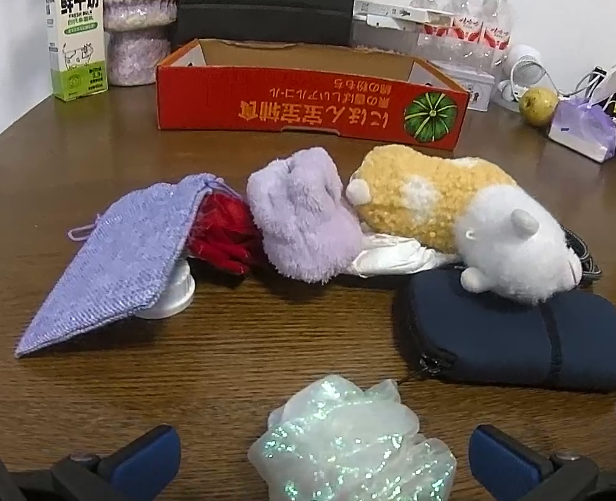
Would you say the surface at (350, 293) sits under 37 cm away from the camera? (yes/no)
yes
Would you say the surface at (143, 67) sits under 100 cm away from the camera? (yes/no)
yes
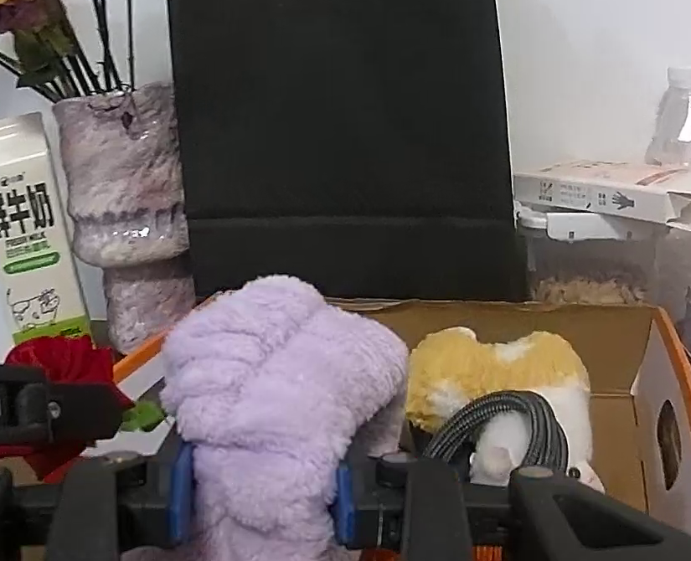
Would you say the surface at (120, 48) sits under 100 cm away from the camera? (yes/no)
yes
Would you say the surface at (105, 105) sits under 18 cm away from the camera? (yes/no)
no
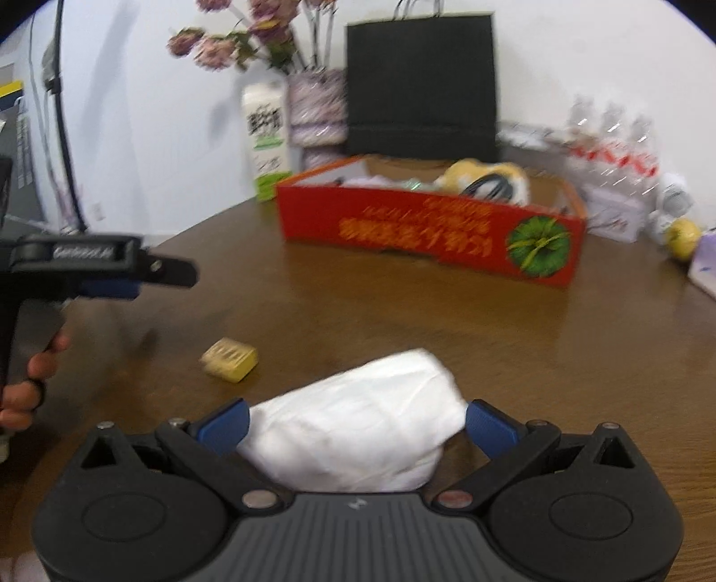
Would you say the surface at (561, 239) sits under 40 cm away from the camera? (yes/no)
yes
Would you say the surface at (534, 220) sits under 56 cm away from the camera? (yes/no)
yes
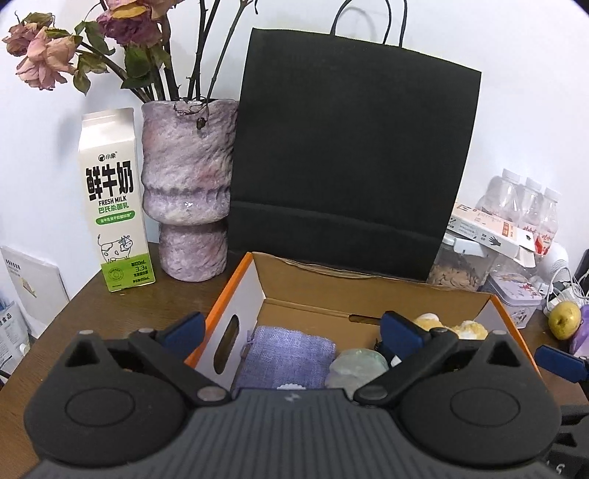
Would you say the surface at (80, 122) sits under 70 cm away from the camera? (yes/no)
yes
Would you say the surface at (156, 335) sits under 20 cm away from the camera? (yes/no)
yes
